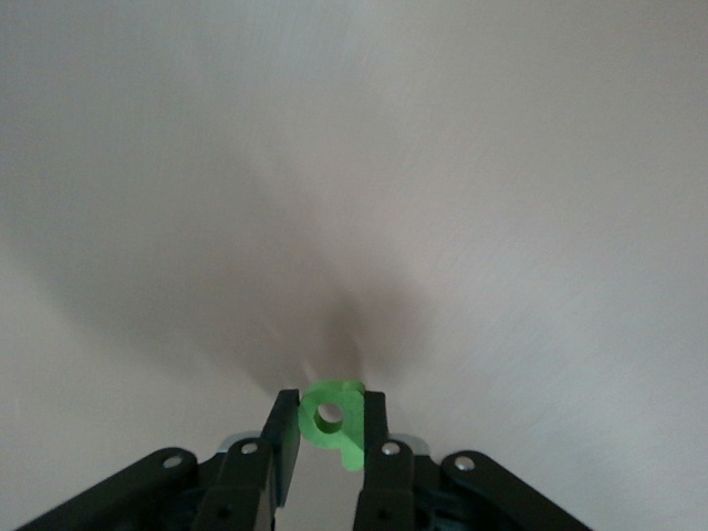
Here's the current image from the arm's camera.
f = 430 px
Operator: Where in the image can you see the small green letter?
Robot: (352, 437)
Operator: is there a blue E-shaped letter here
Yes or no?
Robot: No.
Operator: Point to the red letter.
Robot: Can't see any red letter.
